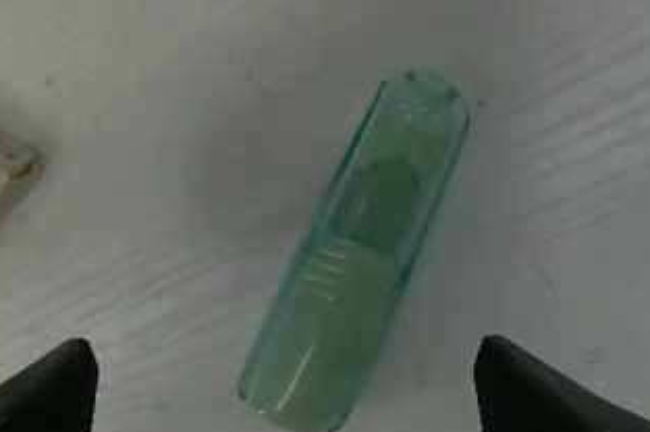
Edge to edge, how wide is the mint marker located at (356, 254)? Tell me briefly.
24mm
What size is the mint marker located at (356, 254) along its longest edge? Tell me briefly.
Around 86mm long.
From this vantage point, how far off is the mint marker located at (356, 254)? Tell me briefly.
173mm, roughly.
